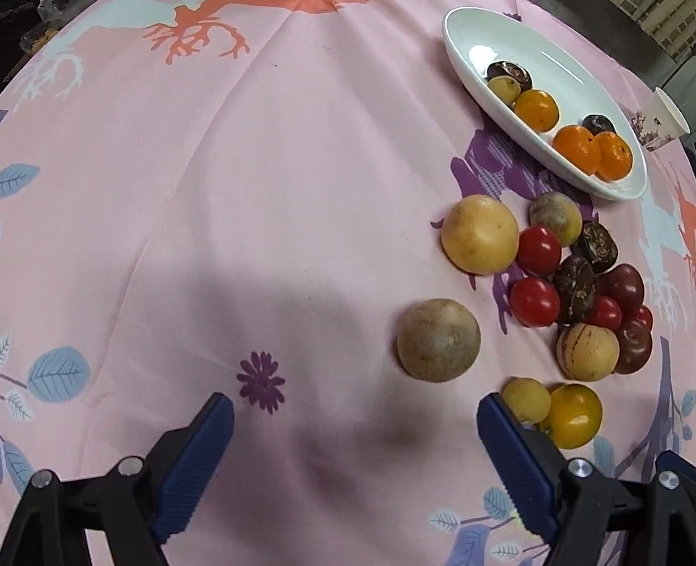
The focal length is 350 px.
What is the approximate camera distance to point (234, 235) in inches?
6.61

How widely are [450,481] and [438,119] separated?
0.235 metres

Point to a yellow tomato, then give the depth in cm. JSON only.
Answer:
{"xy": [574, 414], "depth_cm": 14.9}

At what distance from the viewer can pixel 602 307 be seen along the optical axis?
186mm

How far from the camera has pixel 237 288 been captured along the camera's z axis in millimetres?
161

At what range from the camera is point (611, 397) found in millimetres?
192

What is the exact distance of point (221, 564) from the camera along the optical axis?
11.5cm

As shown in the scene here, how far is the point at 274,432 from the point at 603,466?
0.749ft

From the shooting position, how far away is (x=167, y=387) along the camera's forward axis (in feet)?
0.453

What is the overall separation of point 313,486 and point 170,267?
0.124m

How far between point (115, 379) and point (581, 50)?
0.674m

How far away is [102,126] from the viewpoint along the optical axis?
165 millimetres

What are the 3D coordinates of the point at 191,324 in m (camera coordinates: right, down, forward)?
(-0.073, 0.018, 0.150)

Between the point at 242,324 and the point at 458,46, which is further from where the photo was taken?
the point at 458,46

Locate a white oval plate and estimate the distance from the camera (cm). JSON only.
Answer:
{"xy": [474, 39], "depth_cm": 27.6}

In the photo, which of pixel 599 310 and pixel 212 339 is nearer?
pixel 212 339

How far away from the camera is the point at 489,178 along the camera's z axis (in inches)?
8.76

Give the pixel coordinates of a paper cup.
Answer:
(662, 117)

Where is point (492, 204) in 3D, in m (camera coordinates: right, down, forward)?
(0.079, -0.044, 0.176)
